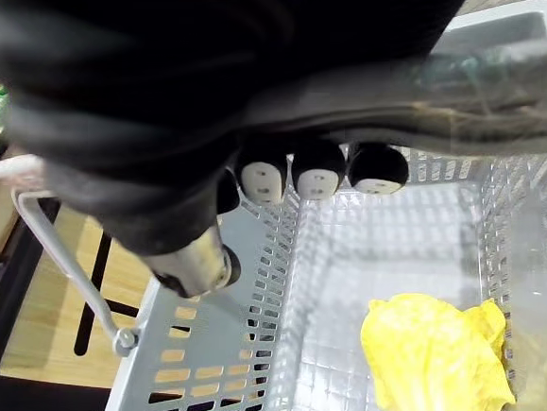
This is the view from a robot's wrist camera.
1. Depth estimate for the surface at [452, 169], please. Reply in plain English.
Depth: 307 millimetres.
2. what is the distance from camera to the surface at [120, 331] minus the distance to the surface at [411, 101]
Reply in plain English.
Something like 115 millimetres.
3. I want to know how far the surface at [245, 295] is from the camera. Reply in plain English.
Estimated at 288 millimetres.
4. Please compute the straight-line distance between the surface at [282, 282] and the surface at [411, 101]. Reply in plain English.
The distance is about 302 millimetres.
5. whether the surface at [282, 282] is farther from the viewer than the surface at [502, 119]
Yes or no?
Yes
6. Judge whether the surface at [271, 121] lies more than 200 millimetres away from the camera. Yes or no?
No
